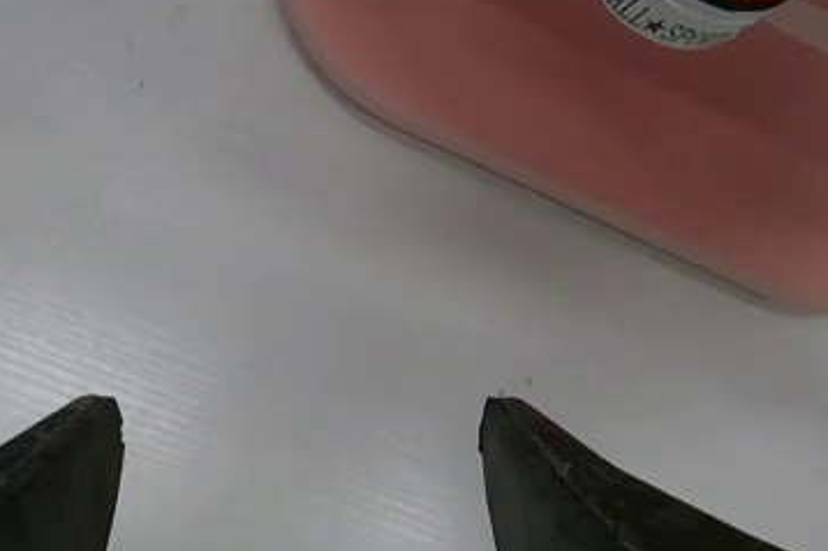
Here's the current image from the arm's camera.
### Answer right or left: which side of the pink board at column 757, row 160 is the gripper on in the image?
left

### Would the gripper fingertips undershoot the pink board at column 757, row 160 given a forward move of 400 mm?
no

